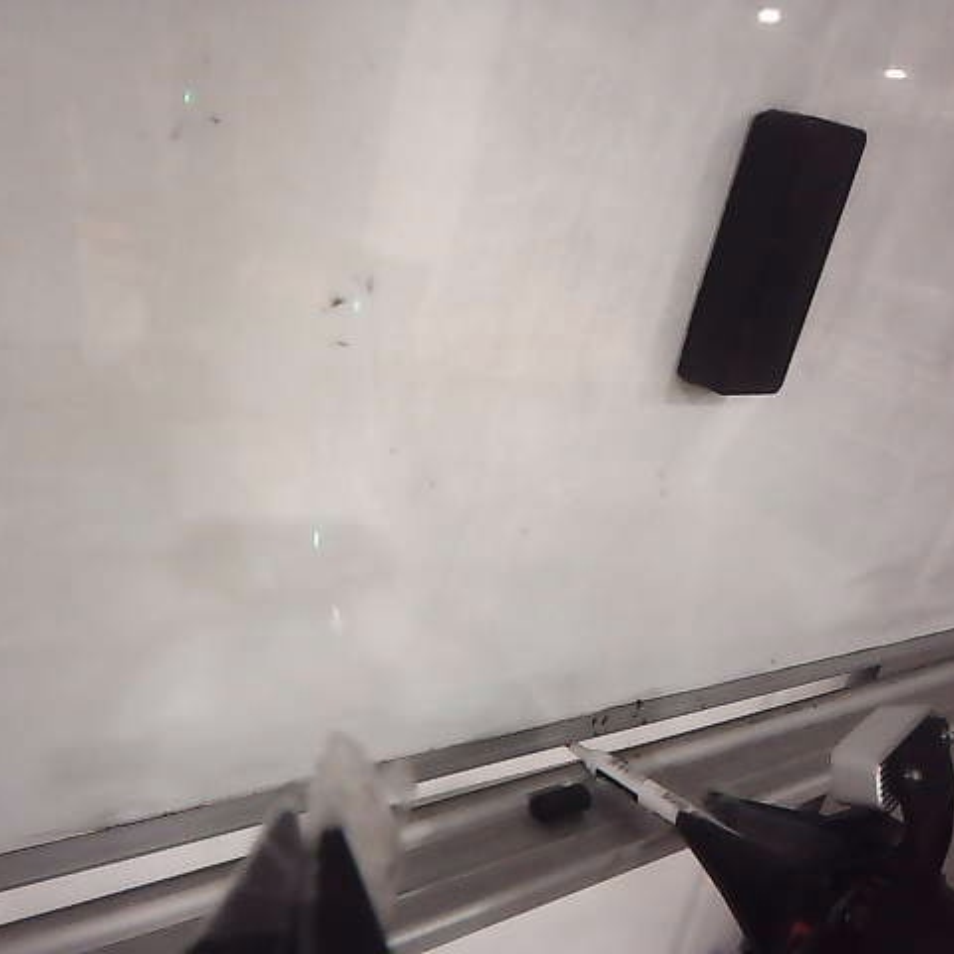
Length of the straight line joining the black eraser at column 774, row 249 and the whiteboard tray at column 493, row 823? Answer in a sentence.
The distance of the black eraser at column 774, row 249 from the whiteboard tray at column 493, row 823 is about 317 mm.
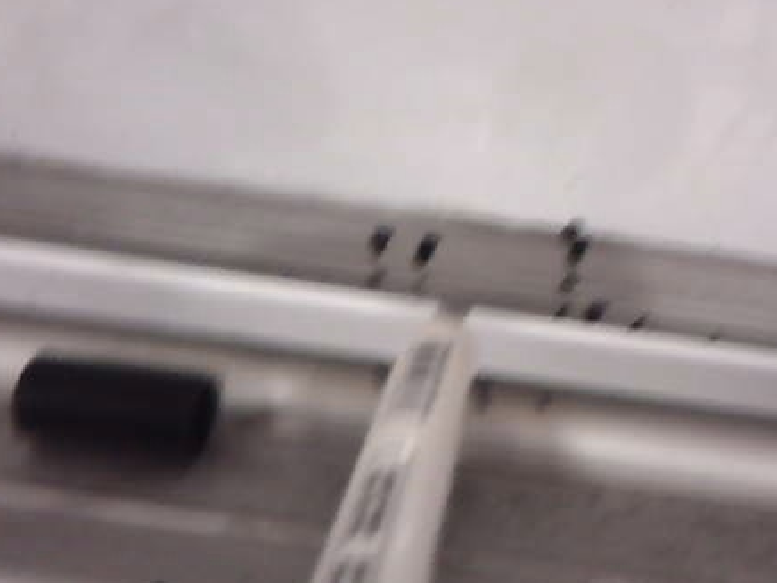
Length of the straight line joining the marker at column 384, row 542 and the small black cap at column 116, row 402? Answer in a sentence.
The distance of the marker at column 384, row 542 from the small black cap at column 116, row 402 is about 65 mm.
